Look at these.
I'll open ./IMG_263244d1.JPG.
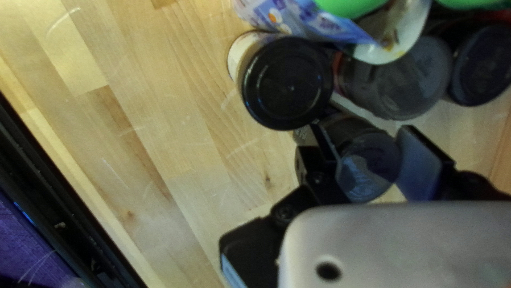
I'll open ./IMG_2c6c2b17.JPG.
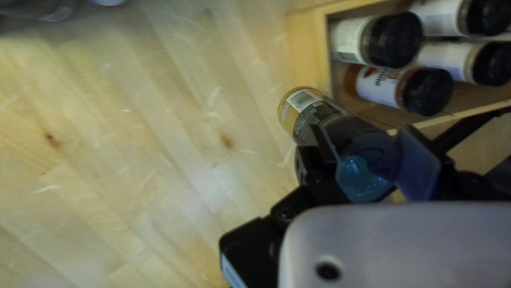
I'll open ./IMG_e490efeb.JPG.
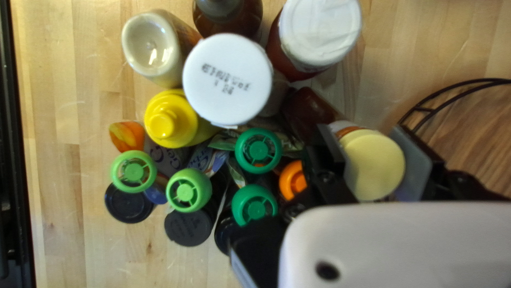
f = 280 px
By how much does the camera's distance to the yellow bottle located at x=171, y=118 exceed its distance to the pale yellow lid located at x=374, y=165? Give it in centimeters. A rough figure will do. 5
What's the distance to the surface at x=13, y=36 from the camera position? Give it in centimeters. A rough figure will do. 33
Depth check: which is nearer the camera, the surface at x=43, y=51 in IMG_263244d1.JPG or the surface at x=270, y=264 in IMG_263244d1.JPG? surface at x=270, y=264 in IMG_263244d1.JPG
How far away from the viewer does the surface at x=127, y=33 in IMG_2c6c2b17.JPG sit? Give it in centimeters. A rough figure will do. 26
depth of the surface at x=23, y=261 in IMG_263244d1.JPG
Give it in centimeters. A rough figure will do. 29
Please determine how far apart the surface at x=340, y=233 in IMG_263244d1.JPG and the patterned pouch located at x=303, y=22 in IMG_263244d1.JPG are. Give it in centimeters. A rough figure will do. 9
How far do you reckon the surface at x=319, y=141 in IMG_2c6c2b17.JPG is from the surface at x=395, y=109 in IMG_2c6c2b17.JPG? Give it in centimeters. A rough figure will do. 24
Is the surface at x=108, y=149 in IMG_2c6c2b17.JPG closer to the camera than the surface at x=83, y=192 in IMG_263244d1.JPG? no
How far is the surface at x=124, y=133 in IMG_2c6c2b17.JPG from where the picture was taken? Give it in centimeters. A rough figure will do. 29
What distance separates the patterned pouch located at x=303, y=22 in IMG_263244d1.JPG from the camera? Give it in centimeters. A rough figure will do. 12
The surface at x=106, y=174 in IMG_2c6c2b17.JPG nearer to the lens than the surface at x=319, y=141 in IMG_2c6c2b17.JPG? no
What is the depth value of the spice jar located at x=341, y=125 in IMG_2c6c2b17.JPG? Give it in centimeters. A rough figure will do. 16
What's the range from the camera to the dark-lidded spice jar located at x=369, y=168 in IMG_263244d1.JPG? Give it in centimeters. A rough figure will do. 15
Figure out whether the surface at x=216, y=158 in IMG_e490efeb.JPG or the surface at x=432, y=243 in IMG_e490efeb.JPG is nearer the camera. surface at x=432, y=243 in IMG_e490efeb.JPG
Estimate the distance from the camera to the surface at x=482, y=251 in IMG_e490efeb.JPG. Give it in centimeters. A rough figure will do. 7
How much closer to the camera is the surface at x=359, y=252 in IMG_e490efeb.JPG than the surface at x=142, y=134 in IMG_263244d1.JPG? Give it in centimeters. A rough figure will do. 16
